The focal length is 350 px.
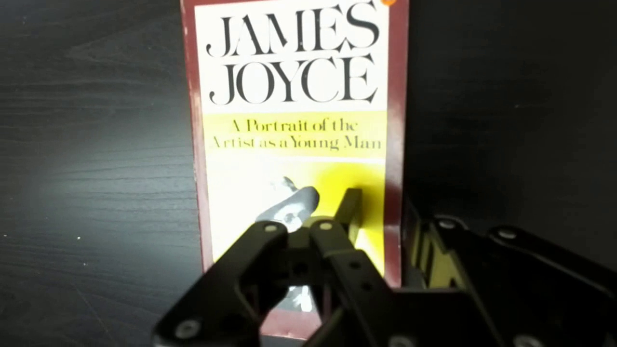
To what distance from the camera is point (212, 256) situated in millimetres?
204

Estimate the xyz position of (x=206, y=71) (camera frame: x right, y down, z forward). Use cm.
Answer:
(-5.4, -5.4, 18.4)

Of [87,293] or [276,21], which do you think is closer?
[276,21]

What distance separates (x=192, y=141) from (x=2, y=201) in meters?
0.161

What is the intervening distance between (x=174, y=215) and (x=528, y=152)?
190 mm

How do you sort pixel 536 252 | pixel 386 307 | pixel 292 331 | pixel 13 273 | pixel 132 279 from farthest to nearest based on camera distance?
1. pixel 13 273
2. pixel 132 279
3. pixel 292 331
4. pixel 536 252
5. pixel 386 307

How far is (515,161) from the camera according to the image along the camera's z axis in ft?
0.528

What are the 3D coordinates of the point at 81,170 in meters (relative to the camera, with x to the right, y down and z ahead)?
(-0.144, -0.002, 0.223)

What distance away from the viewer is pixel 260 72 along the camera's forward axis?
176mm

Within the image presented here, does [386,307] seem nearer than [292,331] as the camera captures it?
Yes

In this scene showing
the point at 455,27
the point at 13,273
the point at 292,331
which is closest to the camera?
the point at 455,27

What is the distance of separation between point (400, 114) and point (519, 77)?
0.172 feet

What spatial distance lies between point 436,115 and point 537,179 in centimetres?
5.3

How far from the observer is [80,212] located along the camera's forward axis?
0.753ft

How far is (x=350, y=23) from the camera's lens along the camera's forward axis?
161 mm

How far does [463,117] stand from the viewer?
16.3 cm

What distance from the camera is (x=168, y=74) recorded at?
196 mm

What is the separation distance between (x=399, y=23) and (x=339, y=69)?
3.3 cm

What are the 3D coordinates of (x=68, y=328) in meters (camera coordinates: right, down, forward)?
(-0.172, 0.109, 0.251)

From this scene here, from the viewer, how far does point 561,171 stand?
0.157 meters

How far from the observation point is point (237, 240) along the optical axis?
0.117 m

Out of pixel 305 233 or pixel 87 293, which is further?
pixel 87 293

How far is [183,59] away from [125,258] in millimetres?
131
